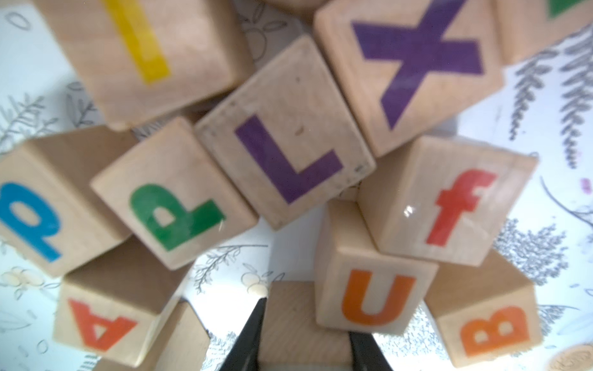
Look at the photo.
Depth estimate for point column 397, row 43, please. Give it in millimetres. 41 millimetres.
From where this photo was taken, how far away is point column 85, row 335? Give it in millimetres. 69 millimetres.
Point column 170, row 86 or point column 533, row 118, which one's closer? Point column 170, row 86.
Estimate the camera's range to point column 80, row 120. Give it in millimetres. 74 millimetres.
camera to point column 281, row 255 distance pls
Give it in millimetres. 93 millimetres.
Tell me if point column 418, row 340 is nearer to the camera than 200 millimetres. Yes.
